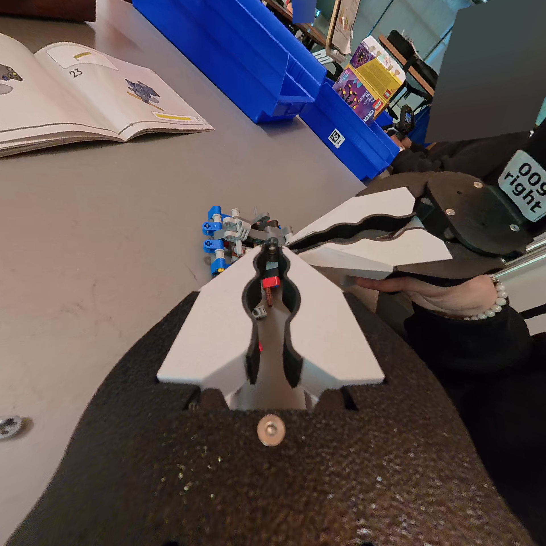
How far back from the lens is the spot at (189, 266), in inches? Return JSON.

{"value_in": 7.0}

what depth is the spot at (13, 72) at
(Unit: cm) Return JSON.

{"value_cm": 16.4}

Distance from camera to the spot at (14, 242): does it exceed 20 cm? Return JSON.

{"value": false}

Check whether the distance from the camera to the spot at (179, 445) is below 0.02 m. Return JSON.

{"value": false}

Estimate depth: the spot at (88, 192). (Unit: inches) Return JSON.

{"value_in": 6.4}

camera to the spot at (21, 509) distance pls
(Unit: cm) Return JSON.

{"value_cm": 8.5}

